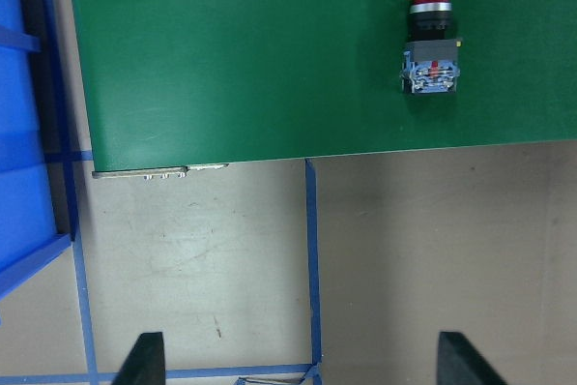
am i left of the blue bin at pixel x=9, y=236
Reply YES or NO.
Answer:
NO.
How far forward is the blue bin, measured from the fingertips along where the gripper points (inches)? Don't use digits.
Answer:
Eight inches.
